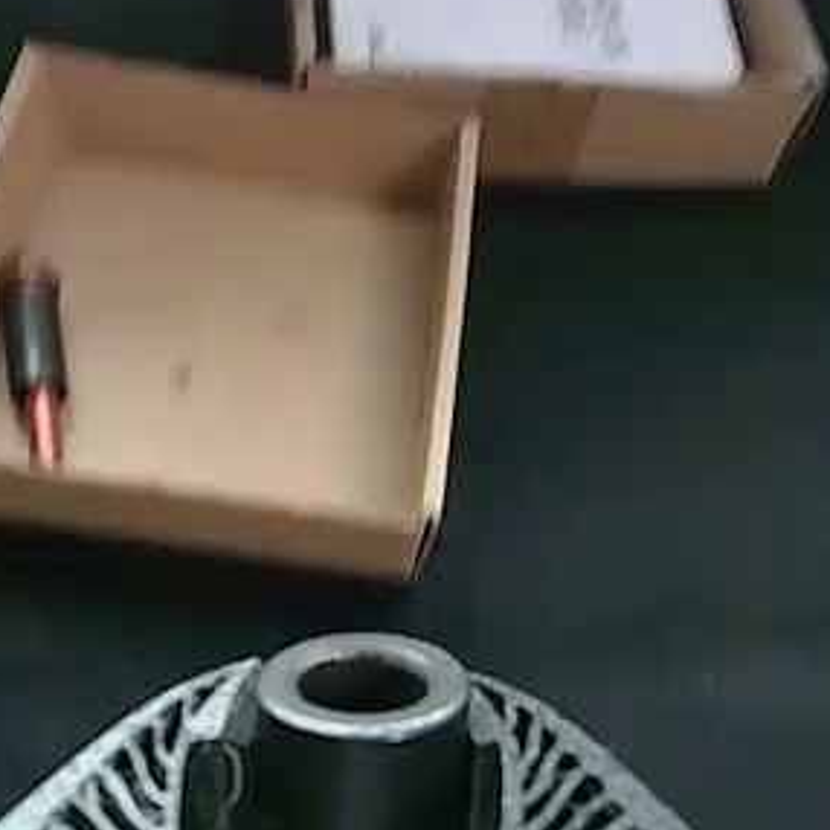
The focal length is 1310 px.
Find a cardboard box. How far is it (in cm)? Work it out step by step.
Location: (552, 132)
Opposite edges: (290, 13), (812, 36)
Size in the image = √((812 - 290)² + (36 - 13)²) = 523 px
Actual size ≈ 19.4 cm
Depth = focal length · actual size / size in the image = 1310 · 19.4 / 523 = 48.6 cm
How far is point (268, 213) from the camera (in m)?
0.484
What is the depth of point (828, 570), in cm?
42.8
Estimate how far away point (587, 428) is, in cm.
45.0
